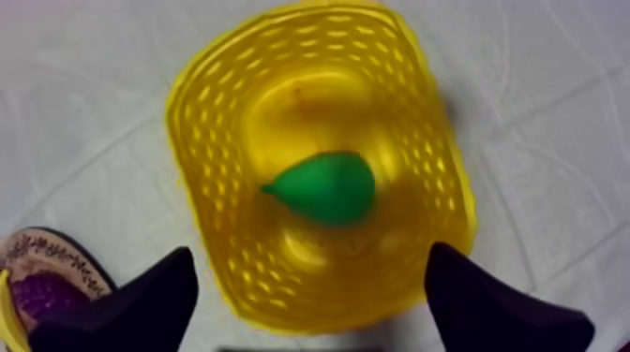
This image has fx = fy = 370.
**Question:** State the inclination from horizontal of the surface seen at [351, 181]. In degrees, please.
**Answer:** Roughly 41°.

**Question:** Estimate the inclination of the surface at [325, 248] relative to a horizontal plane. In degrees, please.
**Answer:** Roughly 1°.

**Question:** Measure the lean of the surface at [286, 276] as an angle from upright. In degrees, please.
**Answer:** Roughly 8°.

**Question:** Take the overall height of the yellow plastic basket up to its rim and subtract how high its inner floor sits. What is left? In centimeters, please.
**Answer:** Roughly 10.3 cm.

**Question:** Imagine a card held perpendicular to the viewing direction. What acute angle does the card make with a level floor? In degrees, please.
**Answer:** Roughly 6°.

